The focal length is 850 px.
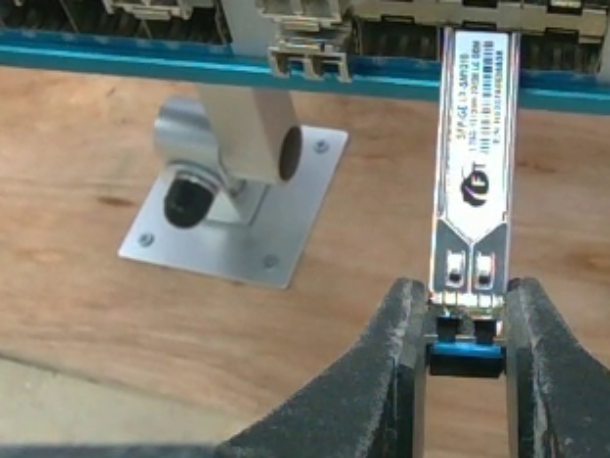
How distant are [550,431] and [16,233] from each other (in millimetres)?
463

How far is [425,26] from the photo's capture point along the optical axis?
0.489 ft

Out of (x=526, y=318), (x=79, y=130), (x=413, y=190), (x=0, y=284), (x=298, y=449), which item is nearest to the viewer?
(x=298, y=449)

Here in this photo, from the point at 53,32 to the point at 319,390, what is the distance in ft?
0.326

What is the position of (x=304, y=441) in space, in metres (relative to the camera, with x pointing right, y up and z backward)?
(0.000, -0.021, -0.086)

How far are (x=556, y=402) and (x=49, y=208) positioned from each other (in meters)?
0.455

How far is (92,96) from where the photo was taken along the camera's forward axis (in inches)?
21.85

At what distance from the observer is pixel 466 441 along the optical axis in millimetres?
372

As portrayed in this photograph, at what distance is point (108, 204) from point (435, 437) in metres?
0.234

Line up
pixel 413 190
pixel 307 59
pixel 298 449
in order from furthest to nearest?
pixel 413 190 → pixel 307 59 → pixel 298 449

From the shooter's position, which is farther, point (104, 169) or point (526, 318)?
point (104, 169)

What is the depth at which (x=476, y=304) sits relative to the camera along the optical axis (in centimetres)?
13.7

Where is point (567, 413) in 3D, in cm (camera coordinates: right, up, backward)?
(2.8, -2.0, -8.9)

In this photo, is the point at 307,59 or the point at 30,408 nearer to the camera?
the point at 307,59

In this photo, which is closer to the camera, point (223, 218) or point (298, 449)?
point (298, 449)

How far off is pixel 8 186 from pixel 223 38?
0.404 m

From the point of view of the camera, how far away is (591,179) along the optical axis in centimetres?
42.0

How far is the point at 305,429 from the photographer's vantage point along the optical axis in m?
0.089

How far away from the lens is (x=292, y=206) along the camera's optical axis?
18.10 inches

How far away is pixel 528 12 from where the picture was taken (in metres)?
0.136

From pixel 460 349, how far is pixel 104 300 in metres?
0.357

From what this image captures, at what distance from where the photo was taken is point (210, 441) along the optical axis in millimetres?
423

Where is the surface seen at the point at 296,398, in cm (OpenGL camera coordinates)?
(-0.1, -1.9, -10.0)
